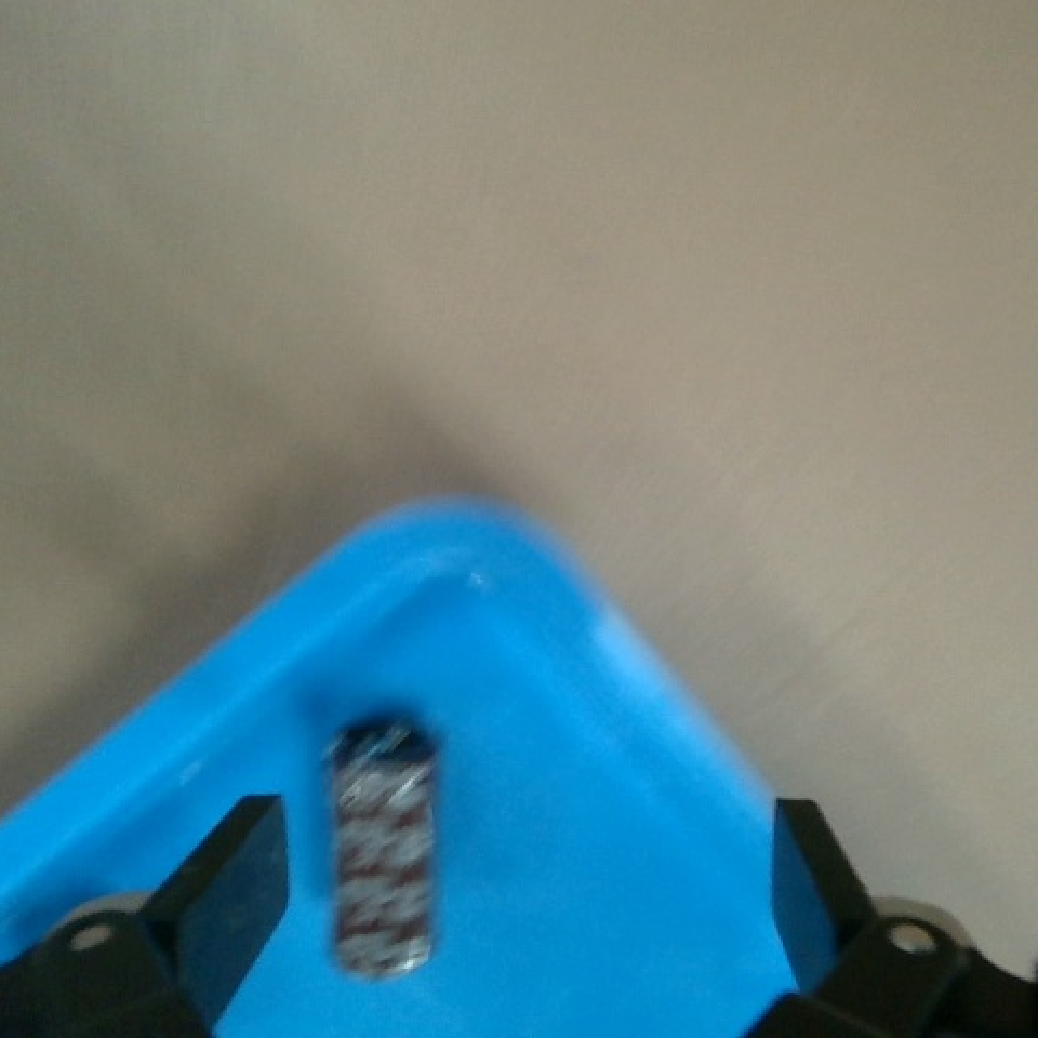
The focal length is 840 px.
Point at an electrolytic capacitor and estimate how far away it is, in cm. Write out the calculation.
Location: (381, 850)
Endpoints: (382, 719), (382, 978)
Span in pixels = 978 - 719 = 259 px
Actual span: about 7.2 cm
Distance from the camera = focal length * actual span / span in pixels = 840 * 7.2 / 259 = 23.4 cm
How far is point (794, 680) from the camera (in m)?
0.247
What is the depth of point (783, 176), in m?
0.216
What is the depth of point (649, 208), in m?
0.212
